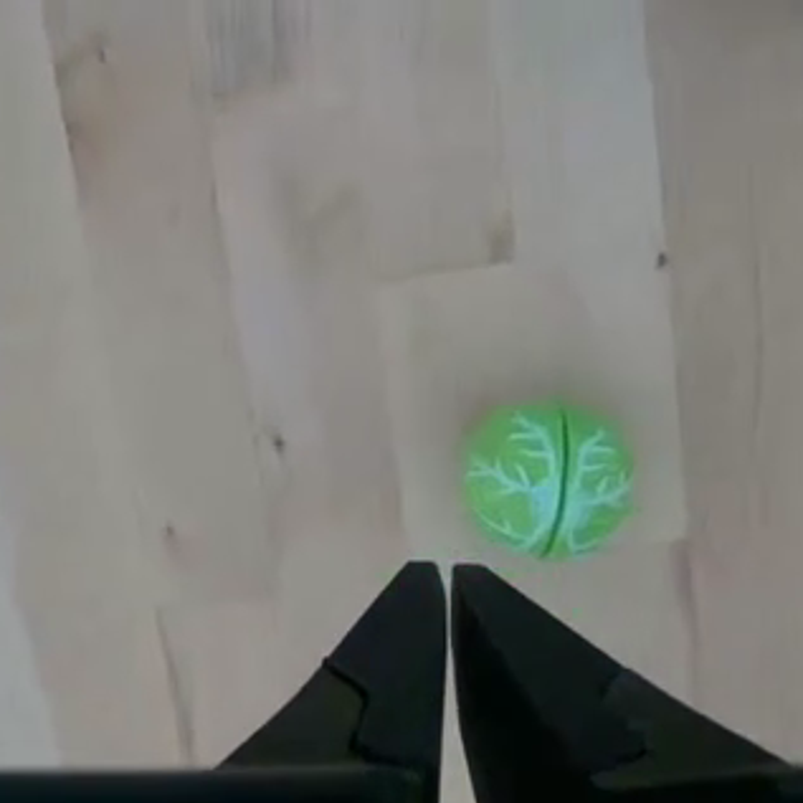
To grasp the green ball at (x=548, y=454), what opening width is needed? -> Something like 1.9 in.
